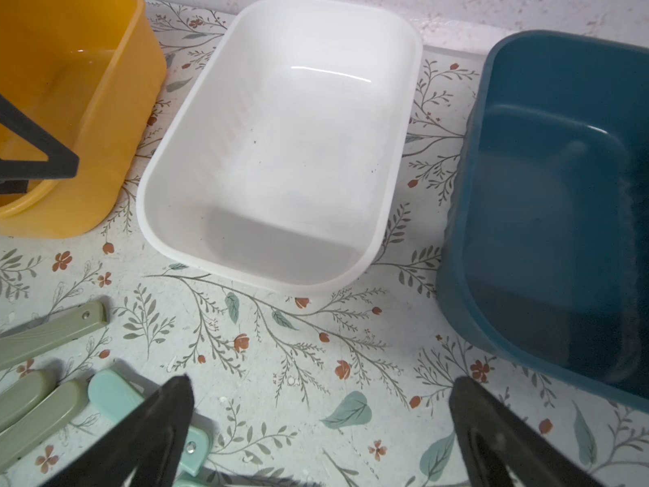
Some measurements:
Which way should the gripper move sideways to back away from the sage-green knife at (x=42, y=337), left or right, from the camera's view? right
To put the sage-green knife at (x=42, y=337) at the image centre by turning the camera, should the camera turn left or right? left
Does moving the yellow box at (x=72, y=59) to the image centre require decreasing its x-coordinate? no
